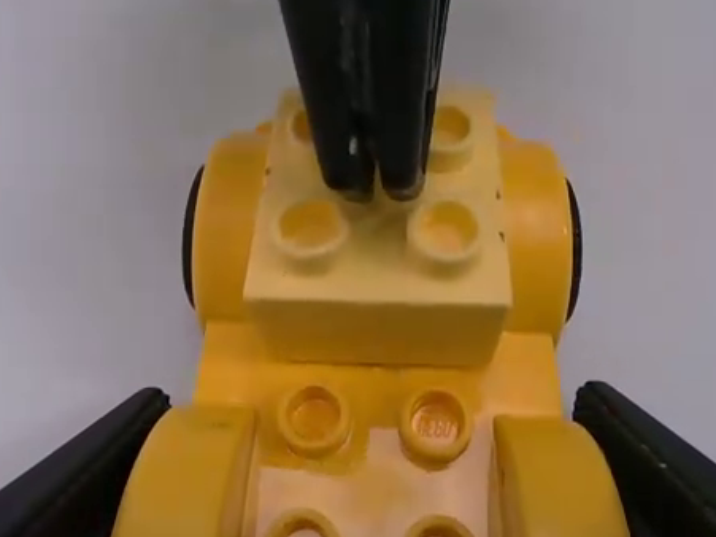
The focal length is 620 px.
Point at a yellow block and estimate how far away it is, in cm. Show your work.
Location: (380, 283)
Opposite edges: (254, 227), (502, 227)
Span in the image = 502 − 254 = 248 px
Real span ≈ 3.1 cm
Depth = focal length × real span / span in the image = 620 × 3.1 / 248 = 7.8 cm
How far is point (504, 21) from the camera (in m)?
0.161
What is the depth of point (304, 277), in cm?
7.4
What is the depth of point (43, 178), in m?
0.129
